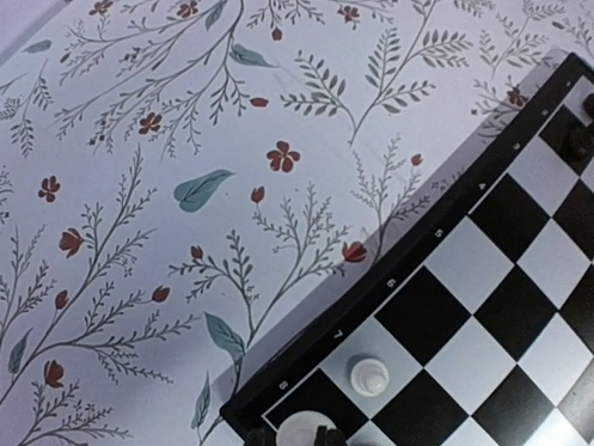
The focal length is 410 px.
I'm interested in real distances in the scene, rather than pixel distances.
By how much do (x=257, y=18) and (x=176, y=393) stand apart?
8.68 inches

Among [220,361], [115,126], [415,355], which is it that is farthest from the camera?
[115,126]

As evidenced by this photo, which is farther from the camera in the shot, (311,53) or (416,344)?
(311,53)

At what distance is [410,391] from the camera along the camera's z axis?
15.7 centimetres

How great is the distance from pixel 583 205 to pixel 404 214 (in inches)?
3.78

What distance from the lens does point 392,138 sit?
0.676 feet

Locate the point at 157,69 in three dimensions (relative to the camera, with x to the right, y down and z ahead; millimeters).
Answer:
(-85, -95, 229)

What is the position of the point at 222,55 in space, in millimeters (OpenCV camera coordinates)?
(-44, -100, 228)

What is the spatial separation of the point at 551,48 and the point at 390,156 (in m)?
0.146

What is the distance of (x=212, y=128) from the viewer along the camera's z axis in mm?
215

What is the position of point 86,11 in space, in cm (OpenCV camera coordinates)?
(-15.8, -16.2, 25.3)

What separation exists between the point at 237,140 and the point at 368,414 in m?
0.149

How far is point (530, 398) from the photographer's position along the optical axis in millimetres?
151

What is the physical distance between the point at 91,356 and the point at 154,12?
222mm

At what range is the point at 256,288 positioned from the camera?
190 millimetres

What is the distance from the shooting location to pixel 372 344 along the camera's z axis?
6.46 inches

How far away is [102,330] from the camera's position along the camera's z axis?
189mm

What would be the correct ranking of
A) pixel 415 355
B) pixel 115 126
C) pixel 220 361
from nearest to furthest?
pixel 415 355, pixel 220 361, pixel 115 126

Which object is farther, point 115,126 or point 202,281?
point 115,126

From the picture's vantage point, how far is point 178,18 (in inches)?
9.46

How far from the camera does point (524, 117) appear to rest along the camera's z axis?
188 mm

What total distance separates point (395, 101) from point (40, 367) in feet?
0.806
